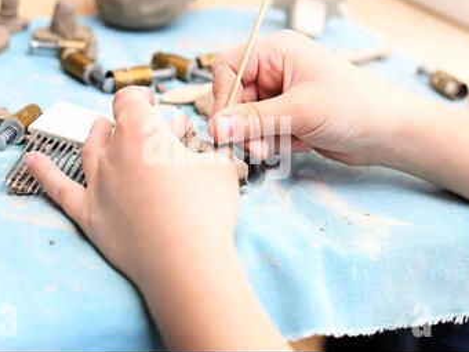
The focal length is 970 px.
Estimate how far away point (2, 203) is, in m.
0.569
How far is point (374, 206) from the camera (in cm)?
60.8
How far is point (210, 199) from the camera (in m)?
0.537
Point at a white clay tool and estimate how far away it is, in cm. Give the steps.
Position in the image: (54, 145)
Endpoints: (13, 192), (87, 109)
Span in the image = √((87 − 13)² + (192 − 109)²) = 111 px
Physical span ≈ 7.1 cm
Distance from the camera = focal length × physical span / span in the image = 970 × 7.1 / 111 = 62.0 cm
